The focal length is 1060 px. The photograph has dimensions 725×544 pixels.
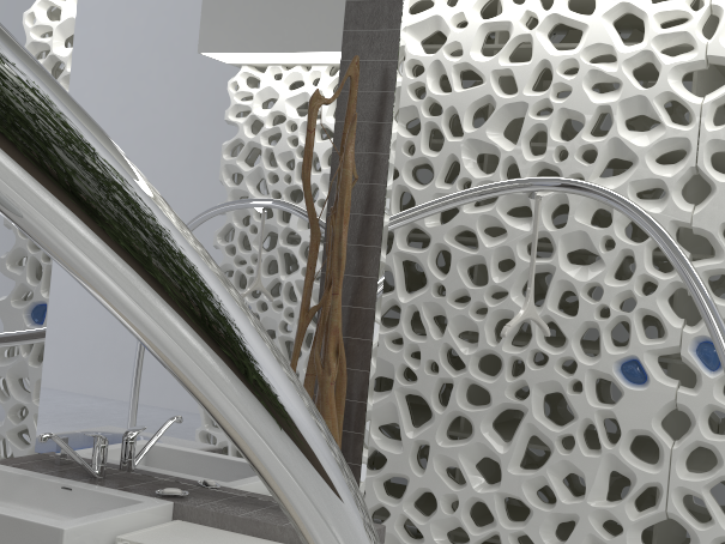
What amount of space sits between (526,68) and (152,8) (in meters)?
2.28

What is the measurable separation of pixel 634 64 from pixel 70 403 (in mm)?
2888

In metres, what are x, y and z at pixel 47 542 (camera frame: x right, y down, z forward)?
(-0.72, 0.62, 2.51)

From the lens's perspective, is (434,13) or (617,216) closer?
(617,216)

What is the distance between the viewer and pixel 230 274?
9.58 feet

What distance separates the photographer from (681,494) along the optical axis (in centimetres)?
453

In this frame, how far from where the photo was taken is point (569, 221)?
15.7 ft

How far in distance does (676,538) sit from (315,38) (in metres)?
3.50

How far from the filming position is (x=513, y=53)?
507 cm

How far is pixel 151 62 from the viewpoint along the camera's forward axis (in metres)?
3.08

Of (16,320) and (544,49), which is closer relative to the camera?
(544,49)

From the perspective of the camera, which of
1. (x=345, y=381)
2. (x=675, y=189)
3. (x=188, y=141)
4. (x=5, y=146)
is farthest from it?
(x=675, y=189)

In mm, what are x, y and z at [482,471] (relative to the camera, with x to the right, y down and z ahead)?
(630, 1046, 5555)

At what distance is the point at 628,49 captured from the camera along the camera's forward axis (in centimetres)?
471

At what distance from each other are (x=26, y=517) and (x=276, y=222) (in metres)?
0.95

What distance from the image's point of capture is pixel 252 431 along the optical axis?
0.67m

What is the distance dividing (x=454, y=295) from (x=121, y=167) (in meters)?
4.60

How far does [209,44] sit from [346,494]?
237 centimetres

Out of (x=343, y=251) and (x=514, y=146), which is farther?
(x=514, y=146)

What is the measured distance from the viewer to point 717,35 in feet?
14.7

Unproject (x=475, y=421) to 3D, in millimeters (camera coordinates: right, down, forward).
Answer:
(530, 700, 4970)

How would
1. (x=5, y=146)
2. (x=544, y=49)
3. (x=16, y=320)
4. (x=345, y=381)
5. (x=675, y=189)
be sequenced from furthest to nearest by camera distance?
(x=16, y=320)
(x=544, y=49)
(x=675, y=189)
(x=345, y=381)
(x=5, y=146)

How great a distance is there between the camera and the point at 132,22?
3122 millimetres
